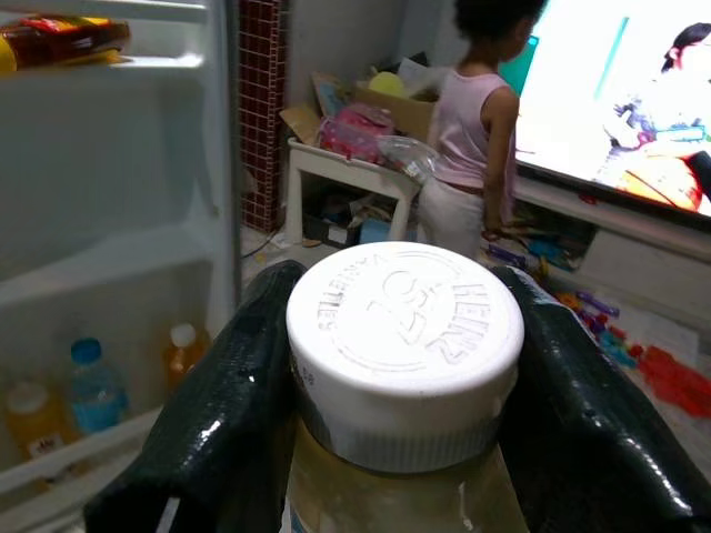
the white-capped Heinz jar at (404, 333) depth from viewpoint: 6.5 cm
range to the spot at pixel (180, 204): 54.8 cm
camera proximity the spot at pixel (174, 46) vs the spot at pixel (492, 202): The spot at pixel (174, 46)
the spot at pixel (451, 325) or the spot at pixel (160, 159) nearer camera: The spot at pixel (451, 325)
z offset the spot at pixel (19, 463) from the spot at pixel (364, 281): 46.4 cm
